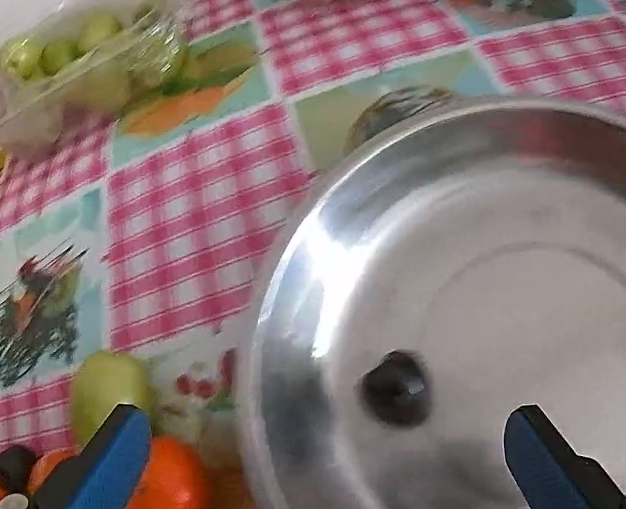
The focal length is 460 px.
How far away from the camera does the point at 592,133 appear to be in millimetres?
177

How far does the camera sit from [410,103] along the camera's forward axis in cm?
24.0

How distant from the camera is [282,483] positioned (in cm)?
14.2

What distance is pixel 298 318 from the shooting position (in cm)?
18.0

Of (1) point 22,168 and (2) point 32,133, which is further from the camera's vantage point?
(1) point 22,168

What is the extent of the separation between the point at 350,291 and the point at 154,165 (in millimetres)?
154

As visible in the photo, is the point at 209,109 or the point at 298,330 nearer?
the point at 298,330

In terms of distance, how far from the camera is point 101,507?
0.255ft

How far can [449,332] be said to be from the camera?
0.181 m

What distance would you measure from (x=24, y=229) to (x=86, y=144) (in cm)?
7.6

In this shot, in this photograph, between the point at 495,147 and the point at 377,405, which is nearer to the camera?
the point at 377,405

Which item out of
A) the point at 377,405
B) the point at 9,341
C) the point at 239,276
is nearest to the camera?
the point at 377,405

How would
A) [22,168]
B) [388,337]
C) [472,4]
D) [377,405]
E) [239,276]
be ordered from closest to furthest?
[377,405] < [388,337] < [239,276] < [472,4] < [22,168]

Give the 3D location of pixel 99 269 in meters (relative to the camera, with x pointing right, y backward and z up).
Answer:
(-0.124, -0.244, -0.007)

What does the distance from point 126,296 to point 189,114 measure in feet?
0.406

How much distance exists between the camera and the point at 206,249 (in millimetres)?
230

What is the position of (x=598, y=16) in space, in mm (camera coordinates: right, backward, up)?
(195, -241, 170)

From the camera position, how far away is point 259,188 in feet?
0.783

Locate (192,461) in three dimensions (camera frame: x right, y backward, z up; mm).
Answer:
(-48, -161, -80)

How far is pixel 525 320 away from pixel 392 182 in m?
0.082

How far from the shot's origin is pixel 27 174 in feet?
1.025

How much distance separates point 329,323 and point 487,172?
3.98 inches
